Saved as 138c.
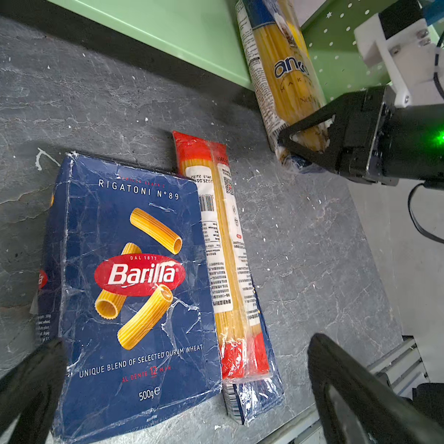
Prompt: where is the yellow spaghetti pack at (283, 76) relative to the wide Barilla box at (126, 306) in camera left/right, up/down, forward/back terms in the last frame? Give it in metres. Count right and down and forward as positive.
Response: [0.165, -0.223, 0.084]

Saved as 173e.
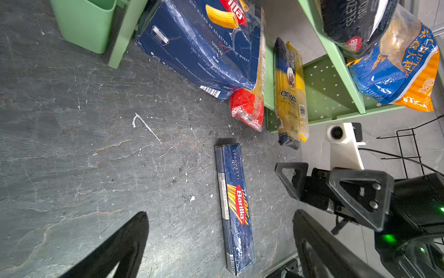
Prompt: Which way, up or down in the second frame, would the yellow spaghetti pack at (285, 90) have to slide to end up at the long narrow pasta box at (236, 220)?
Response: down

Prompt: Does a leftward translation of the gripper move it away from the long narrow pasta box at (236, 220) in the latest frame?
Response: yep

